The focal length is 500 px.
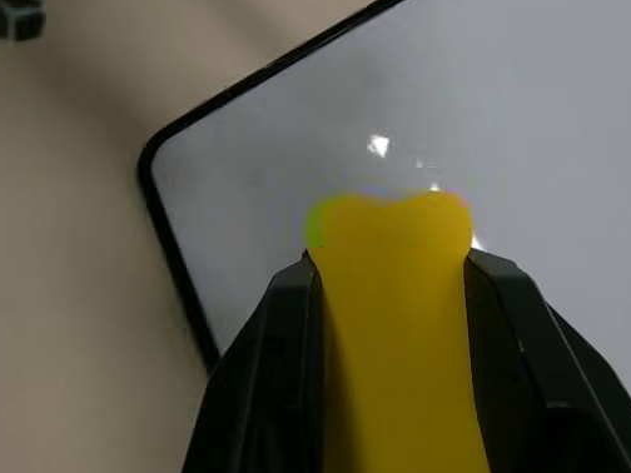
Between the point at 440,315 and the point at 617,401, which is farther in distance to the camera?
the point at 440,315

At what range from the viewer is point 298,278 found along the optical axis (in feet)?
0.28

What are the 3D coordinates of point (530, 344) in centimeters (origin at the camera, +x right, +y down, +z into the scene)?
(2.9, 1.5, 6.5)

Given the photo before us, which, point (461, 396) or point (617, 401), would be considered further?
point (461, 396)

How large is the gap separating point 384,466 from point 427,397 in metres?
0.01

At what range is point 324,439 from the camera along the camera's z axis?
84mm

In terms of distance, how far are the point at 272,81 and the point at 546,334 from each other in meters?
0.11

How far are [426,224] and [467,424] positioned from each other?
0.04m

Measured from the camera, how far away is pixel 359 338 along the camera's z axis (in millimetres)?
88

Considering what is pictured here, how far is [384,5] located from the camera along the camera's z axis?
0.14 metres

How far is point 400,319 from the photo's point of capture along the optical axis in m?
0.09

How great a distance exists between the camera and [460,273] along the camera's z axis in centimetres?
9.1

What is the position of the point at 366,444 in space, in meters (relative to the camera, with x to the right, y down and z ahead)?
(0.008, 0.035, 0.082)

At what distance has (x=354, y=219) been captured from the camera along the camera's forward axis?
0.309 ft

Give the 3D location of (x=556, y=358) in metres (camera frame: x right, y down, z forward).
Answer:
(0.032, 0.016, 0.064)

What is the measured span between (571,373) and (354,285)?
40mm

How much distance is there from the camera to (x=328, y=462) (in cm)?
8.3

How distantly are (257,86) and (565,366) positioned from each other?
0.375 feet

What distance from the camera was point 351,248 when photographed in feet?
0.30
